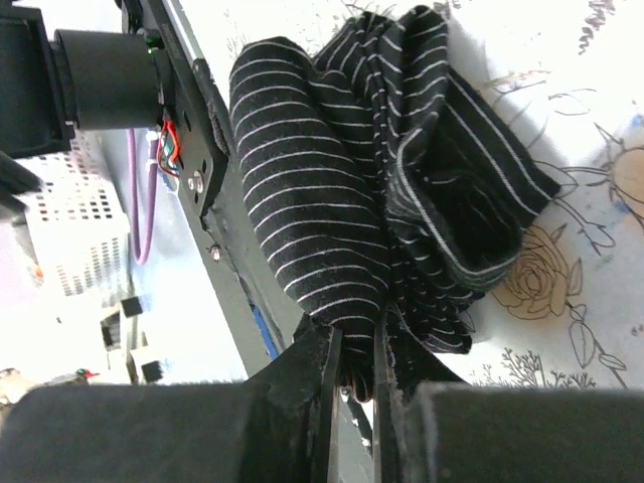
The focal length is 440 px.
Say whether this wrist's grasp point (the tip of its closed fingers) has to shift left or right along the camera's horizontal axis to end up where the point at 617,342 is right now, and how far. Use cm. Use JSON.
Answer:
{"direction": "right", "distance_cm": 5.6}

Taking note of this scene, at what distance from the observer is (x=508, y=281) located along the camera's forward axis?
0.385 feet

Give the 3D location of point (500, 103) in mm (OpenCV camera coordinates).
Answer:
(46, -36, 108)

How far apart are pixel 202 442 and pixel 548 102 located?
0.334 ft

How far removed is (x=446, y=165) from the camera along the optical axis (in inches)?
4.49

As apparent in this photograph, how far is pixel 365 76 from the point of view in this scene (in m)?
0.132

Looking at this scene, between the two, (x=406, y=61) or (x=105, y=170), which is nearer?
(x=406, y=61)

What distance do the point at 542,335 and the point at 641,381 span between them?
25 mm

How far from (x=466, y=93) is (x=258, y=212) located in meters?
0.065

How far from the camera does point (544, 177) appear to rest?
0.100 metres

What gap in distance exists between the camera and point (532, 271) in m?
0.110

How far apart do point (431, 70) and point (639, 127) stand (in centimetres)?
5.2

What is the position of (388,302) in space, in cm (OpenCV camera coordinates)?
(1.9, 1.7, 12.1)

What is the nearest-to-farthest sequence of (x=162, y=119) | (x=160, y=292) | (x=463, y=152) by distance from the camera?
(x=463, y=152), (x=162, y=119), (x=160, y=292)

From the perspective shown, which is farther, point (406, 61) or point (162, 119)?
point (162, 119)

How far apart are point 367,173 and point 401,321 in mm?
45

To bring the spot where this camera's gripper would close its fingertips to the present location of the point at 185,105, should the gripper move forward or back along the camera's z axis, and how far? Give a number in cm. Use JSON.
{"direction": "forward", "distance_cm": 13.9}

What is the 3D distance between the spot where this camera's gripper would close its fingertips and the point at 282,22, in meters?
0.124

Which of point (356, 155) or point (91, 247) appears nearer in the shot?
point (356, 155)

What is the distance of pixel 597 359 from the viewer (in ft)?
0.327

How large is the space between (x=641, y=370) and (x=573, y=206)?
0.040 m

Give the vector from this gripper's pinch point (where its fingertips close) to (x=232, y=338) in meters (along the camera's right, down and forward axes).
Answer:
(-0.078, 0.052, 0.178)

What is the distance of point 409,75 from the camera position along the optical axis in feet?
0.398

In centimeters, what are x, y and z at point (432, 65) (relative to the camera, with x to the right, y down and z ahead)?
(2.9, -4.7, 11.4)

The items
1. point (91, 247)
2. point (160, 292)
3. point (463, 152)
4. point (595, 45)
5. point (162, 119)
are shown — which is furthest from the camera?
point (91, 247)

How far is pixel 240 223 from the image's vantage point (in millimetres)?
277

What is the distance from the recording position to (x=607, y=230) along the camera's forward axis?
9.2cm
